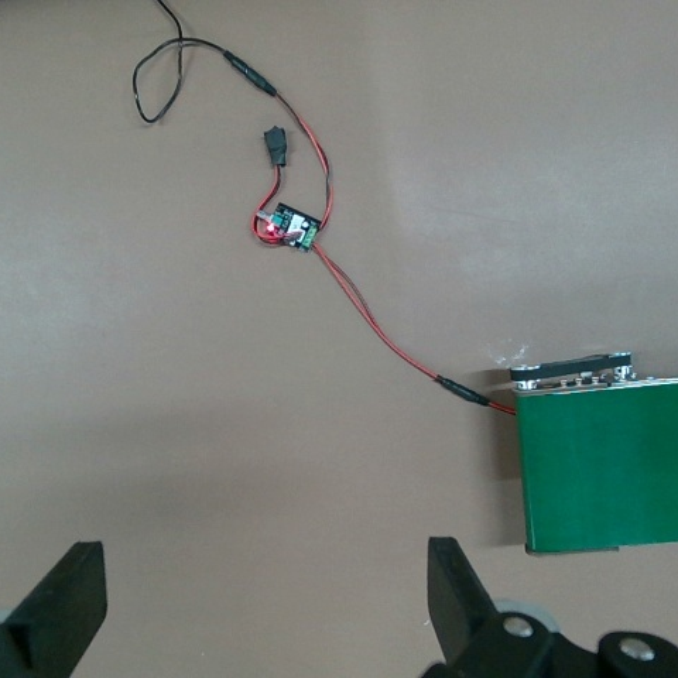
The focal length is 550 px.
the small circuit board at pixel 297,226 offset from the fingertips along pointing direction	41 centimetres.
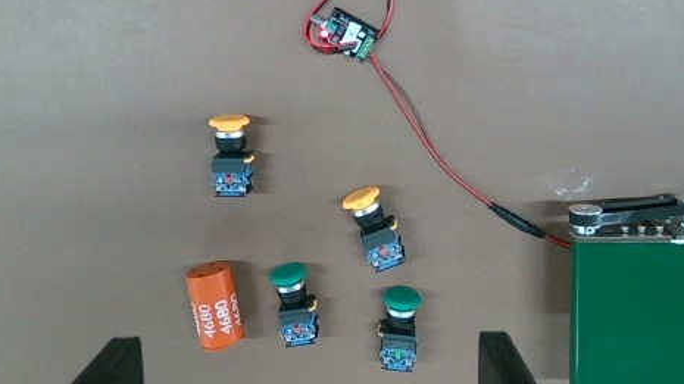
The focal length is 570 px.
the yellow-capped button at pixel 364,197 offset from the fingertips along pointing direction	38 centimetres.
